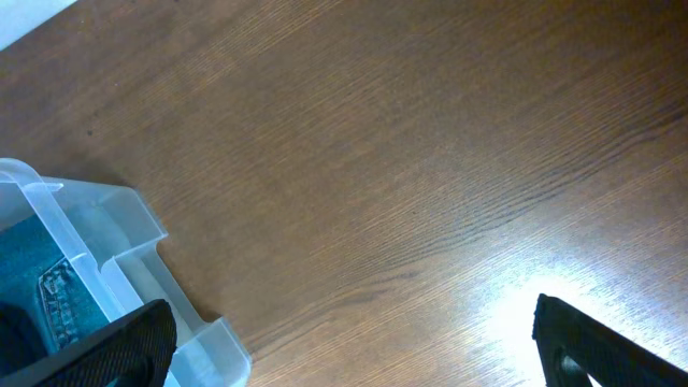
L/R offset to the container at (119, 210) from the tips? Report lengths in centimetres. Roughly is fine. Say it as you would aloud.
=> twenty-two centimetres left
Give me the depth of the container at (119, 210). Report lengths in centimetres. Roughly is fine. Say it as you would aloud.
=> thirty-four centimetres
